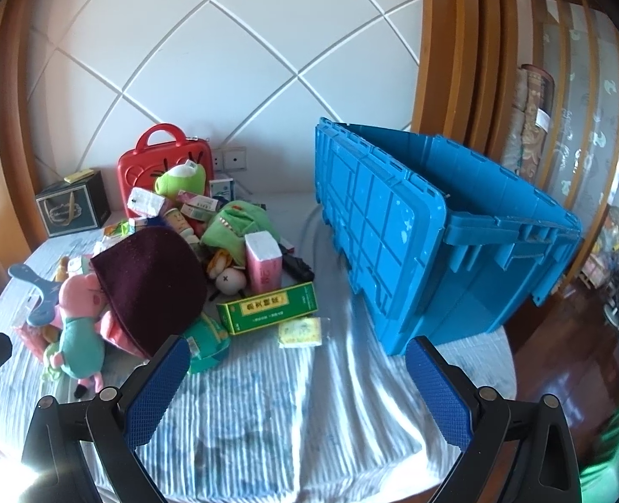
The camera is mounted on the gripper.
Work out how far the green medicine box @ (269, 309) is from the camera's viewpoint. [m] 0.432
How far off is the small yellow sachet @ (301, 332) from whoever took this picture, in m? 0.430
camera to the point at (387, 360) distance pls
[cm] 40.6
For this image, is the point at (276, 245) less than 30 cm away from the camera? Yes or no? no
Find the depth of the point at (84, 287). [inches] 12.4
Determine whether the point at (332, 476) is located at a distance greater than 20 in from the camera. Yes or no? no
